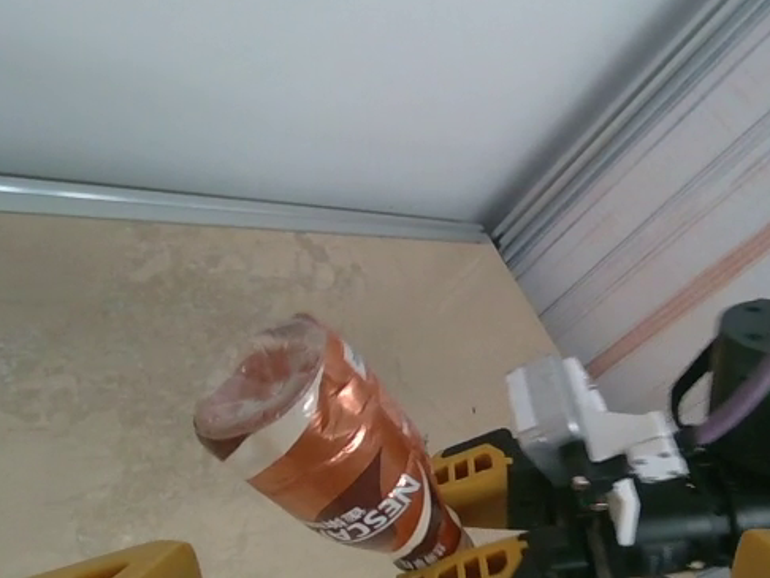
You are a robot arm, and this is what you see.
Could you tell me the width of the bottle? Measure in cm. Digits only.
5.3
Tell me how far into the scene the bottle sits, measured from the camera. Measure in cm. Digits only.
19.9
